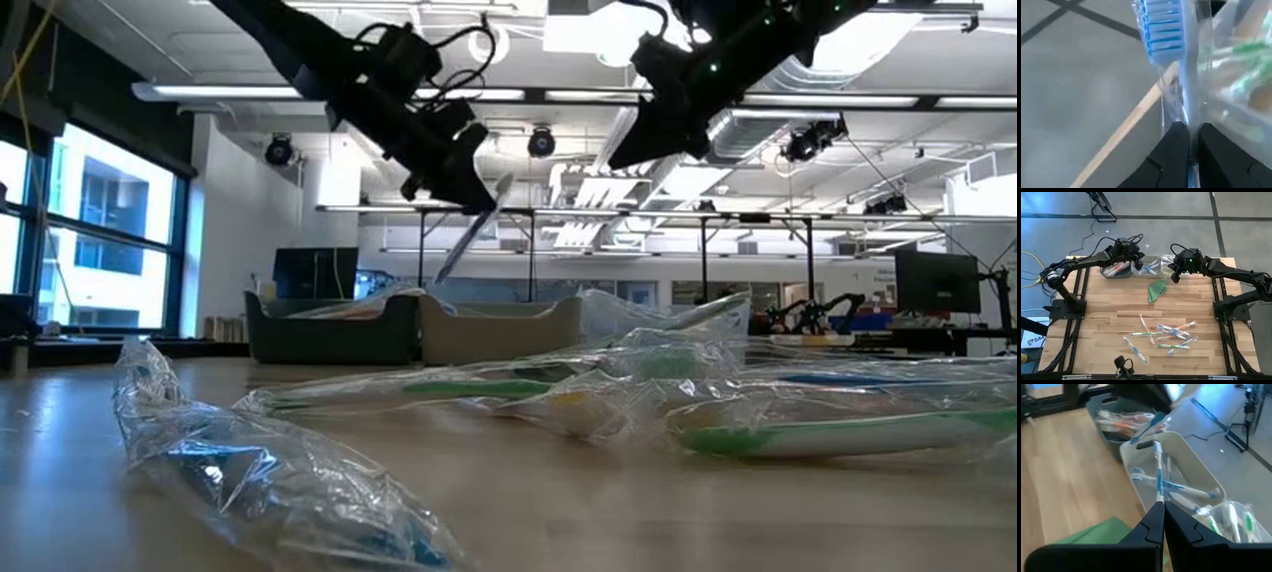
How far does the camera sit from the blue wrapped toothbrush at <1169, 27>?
0.3 ft.

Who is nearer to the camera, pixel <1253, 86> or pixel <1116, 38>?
Pixel <1253, 86>.

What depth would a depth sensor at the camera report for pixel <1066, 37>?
5.9 ft.

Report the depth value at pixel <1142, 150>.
0.9 ft.

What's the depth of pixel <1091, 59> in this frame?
5.5 ft.

